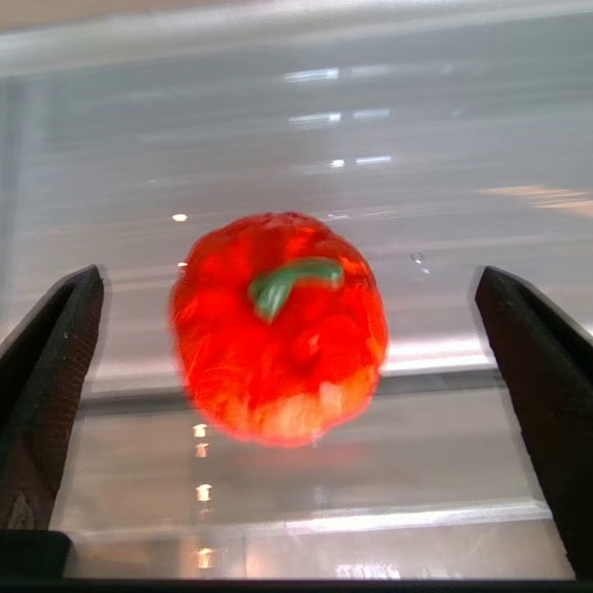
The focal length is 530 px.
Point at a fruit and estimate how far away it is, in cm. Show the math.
Location: (280, 330)
Edges: (176, 349), (384, 310)
Apparent span = √((384 − 176)² + (349 − 310)²) = 212 px
True span ≈ 7.1 cm
Distance = focal length × true span / apparent span = 530 × 7.1 / 212 = 17.8 cm
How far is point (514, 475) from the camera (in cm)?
25.7
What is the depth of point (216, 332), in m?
0.170
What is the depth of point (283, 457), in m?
0.267
